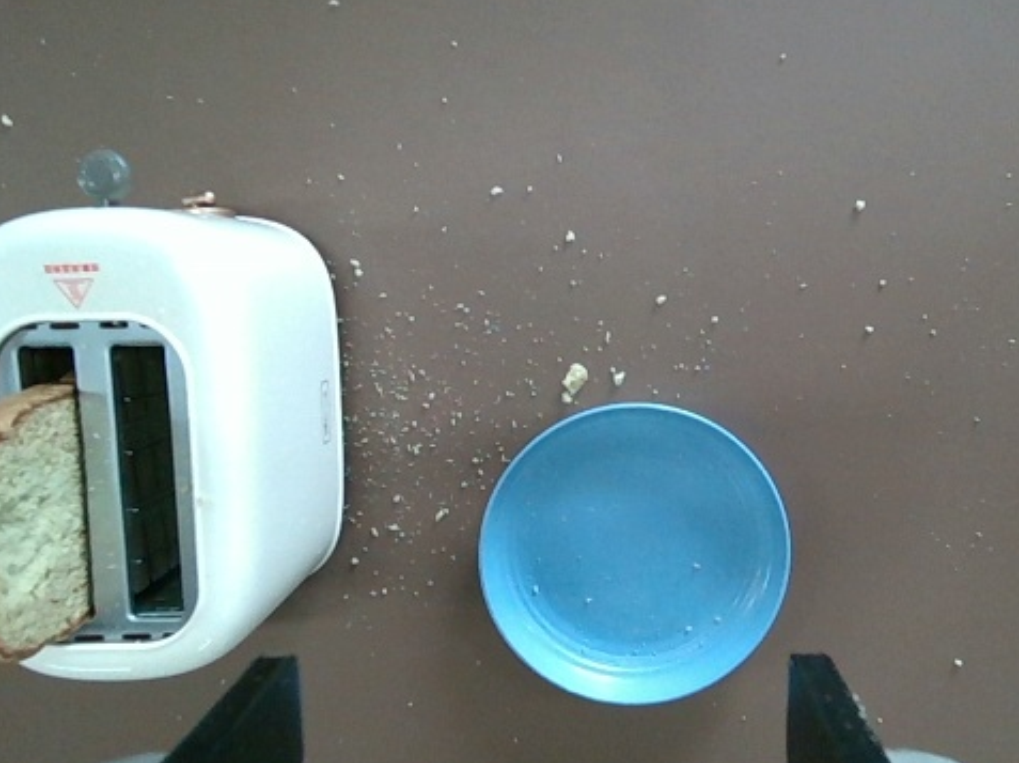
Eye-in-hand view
To fit around the blue plate, the fingers should spread 19.6 cm.
From the viewpoint of this photo, the toaster is 36.5 cm away.
The scene depth at the blue plate is 54.1 cm.
